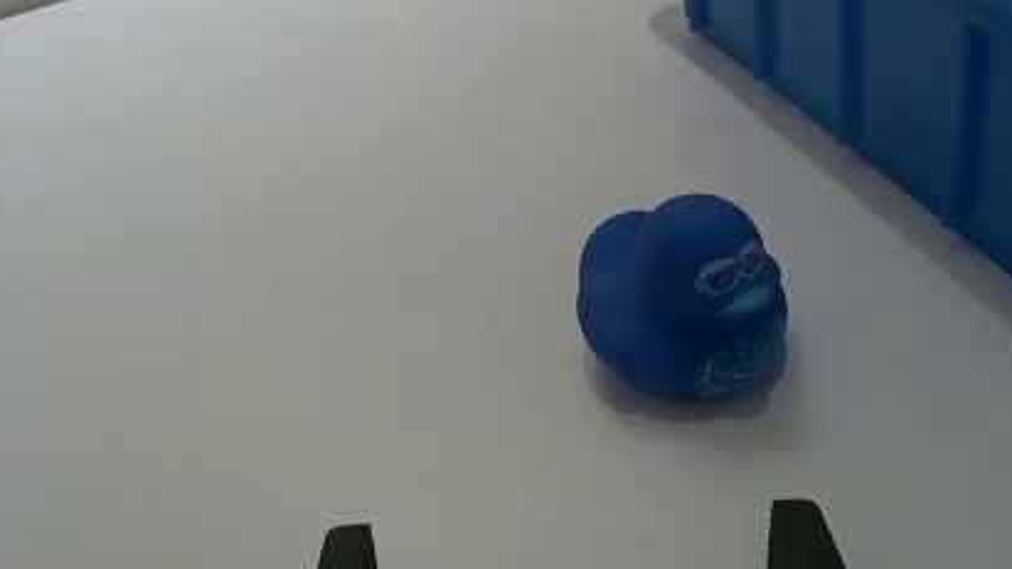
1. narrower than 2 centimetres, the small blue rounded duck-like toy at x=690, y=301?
Nope
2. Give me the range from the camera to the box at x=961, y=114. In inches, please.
I'd say 8.7 inches.
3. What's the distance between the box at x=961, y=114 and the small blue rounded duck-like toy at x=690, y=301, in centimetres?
About 8.1 centimetres apart.
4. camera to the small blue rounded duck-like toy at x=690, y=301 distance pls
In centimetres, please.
19.6 centimetres.
